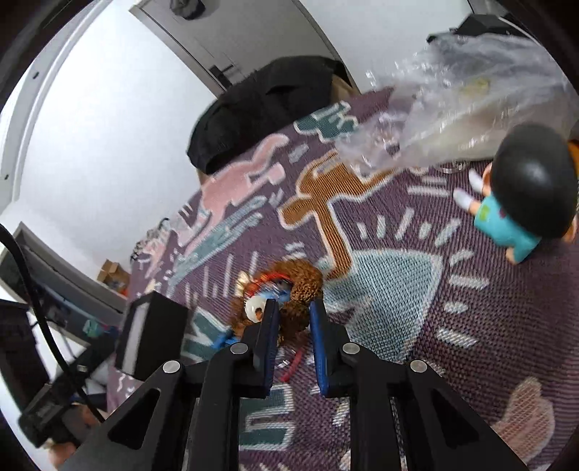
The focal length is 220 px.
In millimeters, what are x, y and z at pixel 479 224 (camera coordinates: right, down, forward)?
(132, -18, 117)

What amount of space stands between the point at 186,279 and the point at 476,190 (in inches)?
15.01

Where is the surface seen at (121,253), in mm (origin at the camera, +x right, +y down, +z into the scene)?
(-1858, 42, 1897)

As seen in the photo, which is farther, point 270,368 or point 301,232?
point 301,232

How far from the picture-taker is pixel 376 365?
6.7 centimetres

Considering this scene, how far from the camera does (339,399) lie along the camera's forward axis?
0.120 metres

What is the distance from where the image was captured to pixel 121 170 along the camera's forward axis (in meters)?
1.347

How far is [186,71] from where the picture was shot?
1008mm

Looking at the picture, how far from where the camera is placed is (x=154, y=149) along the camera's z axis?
1.337m

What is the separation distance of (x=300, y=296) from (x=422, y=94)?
7.85 inches

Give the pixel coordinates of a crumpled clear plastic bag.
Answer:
(451,108)

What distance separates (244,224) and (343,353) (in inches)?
10.14

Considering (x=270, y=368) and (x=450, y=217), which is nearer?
(x=270, y=368)

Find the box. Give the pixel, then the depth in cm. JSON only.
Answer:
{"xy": [151, 337], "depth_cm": 20.8}

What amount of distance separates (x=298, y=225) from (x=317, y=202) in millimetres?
33

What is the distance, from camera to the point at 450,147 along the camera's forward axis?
0.393 ft

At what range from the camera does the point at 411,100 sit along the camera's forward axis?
0.573 feet

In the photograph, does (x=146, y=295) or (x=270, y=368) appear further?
(x=146, y=295)

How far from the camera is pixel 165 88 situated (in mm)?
1047
